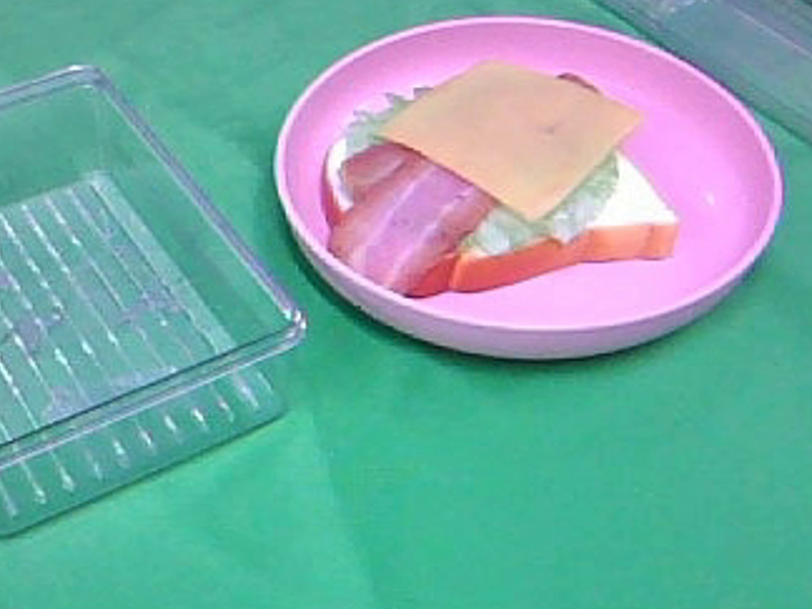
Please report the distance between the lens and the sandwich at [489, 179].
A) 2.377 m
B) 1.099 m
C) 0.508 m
C) 0.508 m
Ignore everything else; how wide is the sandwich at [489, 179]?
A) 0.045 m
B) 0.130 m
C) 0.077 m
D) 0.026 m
B) 0.130 m
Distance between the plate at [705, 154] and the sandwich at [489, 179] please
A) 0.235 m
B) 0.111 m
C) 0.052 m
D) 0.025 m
B) 0.111 m
